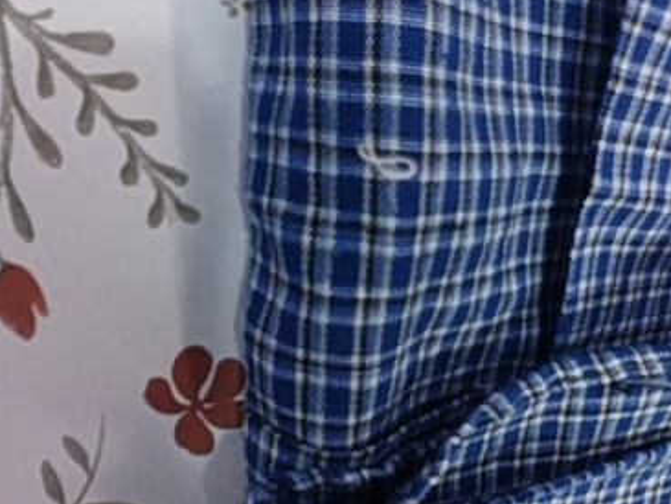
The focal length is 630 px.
the spot at pixel (76, 190) depth estimate	8.2 centimeters.
which nearer the spot at pixel (662, 278) vs the spot at pixel (648, 2)	The spot at pixel (648, 2).
the spot at pixel (600, 219) range from camera	9.4 centimeters.
line length the spot at pixel (662, 278) to the spot at pixel (76, 190)	10.0 centimeters.
depth reading for the spot at pixel (589, 339)	10.1 centimeters.
lens-to-spot at pixel (655, 387) distance	9.4 centimeters.
the spot at pixel (136, 118) depth	8.4 centimeters.
